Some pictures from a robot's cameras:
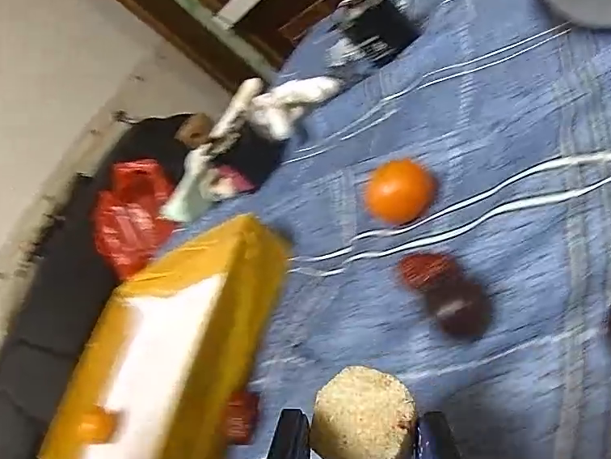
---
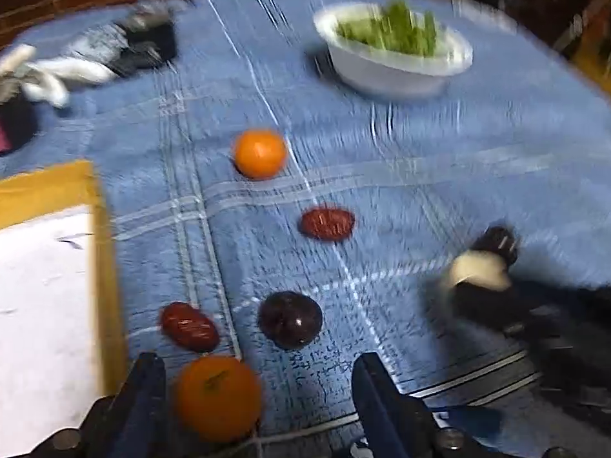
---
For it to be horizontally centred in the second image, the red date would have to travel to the right.
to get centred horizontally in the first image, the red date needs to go left.
